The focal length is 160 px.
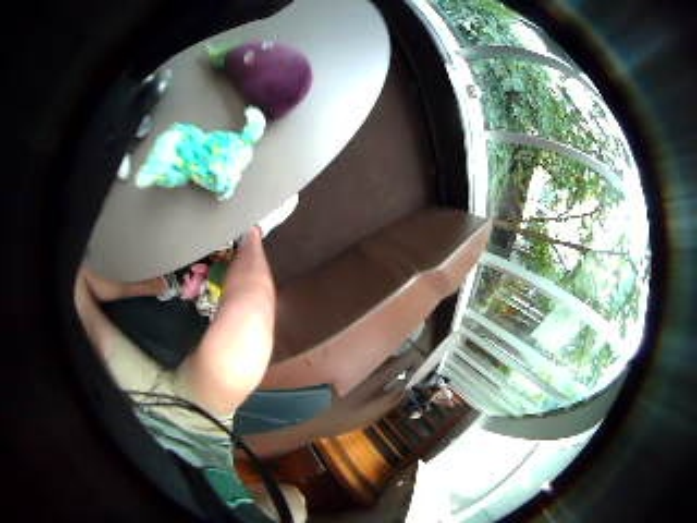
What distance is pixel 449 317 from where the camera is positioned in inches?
81.59

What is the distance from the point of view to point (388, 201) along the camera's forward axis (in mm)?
934

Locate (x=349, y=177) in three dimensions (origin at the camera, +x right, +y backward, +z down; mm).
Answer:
(-20, -760, -365)

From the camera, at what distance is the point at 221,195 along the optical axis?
15.6 cm

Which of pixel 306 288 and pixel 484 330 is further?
pixel 484 330

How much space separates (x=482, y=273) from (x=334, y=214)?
193.6 cm

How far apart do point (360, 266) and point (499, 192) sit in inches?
54.51

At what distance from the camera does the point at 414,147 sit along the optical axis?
2.941ft

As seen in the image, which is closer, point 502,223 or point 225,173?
point 225,173

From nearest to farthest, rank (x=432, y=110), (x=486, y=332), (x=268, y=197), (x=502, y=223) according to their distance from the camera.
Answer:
(x=268, y=197) < (x=432, y=110) < (x=502, y=223) < (x=486, y=332)

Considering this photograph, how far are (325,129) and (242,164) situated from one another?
14.7cm

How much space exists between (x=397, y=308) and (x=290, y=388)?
543 mm

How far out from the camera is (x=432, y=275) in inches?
25.26

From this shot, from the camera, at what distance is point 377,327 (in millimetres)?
608

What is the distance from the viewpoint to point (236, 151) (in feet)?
0.463

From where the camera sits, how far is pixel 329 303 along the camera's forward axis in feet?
1.999

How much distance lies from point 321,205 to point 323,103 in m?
0.546

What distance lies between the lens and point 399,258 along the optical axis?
72.6 cm

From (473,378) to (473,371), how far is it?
201 millimetres

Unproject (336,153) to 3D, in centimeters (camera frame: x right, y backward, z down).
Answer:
(-2.9, -25.1, -16.7)

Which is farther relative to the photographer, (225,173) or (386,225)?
(386,225)

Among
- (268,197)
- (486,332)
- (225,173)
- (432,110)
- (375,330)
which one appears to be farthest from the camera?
(486,332)

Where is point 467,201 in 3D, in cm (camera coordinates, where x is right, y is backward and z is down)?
(80.1, -98.7, -35.9)
